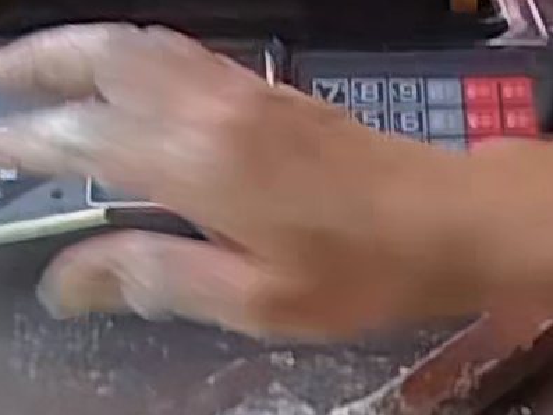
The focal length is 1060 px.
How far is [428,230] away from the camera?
0.296 m

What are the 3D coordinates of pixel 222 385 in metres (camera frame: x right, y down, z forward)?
(-0.019, 0.067, 0.411)

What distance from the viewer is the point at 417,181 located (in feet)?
1.000

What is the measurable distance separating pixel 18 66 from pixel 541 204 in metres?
0.164

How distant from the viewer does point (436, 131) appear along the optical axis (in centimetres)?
48.8

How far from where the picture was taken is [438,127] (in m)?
0.487

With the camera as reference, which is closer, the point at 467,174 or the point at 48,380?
the point at 467,174

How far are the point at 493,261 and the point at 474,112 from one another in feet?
0.640

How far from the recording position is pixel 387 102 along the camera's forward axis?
48.9 cm

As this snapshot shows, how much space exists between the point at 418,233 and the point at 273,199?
0.138 feet

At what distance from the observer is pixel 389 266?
0.296m

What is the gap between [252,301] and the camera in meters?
0.301

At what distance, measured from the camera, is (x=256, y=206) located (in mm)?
285

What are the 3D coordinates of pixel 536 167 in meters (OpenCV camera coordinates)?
(0.080, -0.012, 0.319)

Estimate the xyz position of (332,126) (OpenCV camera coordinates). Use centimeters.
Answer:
(1.6, -2.4, 31.1)

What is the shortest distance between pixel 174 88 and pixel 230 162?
0.129 ft

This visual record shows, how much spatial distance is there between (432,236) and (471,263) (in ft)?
0.049

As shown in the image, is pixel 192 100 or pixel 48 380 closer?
pixel 192 100

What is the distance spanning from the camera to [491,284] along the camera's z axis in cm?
30.3
